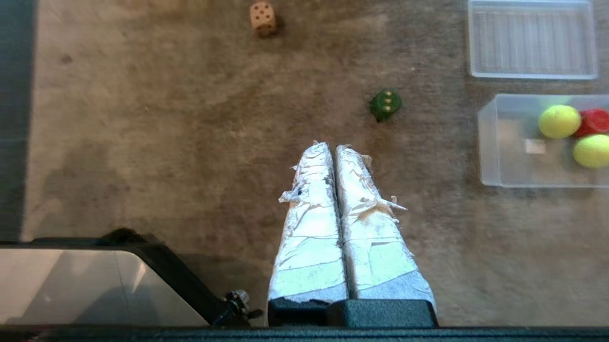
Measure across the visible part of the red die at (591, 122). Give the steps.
True size ≈ 5.2 cm
Endpoints: (591, 109), (591, 134)
Size in pixels = 134 - 109 = 25 px
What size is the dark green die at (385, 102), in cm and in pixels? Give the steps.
True size ≈ 6.5 cm
Endpoints: (371, 113), (398, 94)
Size in pixels = √((398 - 371)² + (113 - 94)²) = 33 px
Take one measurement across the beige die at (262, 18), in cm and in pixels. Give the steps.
True size ≈ 5.1 cm
Endpoints: (251, 21), (274, 16)
Size in pixels = √((274 - 251)² + (21 - 16)²) = 24 px
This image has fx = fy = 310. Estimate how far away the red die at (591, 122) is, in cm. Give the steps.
Depth = focal length × true size / size in pixels = 310 × 5.2 / 25 = 64.5 cm
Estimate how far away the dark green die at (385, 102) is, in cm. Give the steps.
Depth = focal length × true size / size in pixels = 310 × 6.5 / 33 = 61.1 cm
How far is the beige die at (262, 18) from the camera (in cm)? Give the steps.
Depth = focal length × true size / size in pixels = 310 × 5.1 / 24 = 65.9 cm
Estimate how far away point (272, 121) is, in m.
0.67
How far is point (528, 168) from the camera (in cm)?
65.2
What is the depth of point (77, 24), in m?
0.69
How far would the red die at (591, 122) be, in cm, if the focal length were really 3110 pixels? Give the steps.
Depth = focal length × true size / size in pixels = 3110 × 5.2 / 25 = 646.9 cm
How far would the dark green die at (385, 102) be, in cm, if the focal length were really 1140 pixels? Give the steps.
Depth = focal length × true size / size in pixels = 1140 × 6.5 / 33 = 224.5 cm
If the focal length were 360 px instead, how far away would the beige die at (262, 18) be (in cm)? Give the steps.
Depth = focal length × true size / size in pixels = 360 × 5.1 / 24 = 76.5 cm
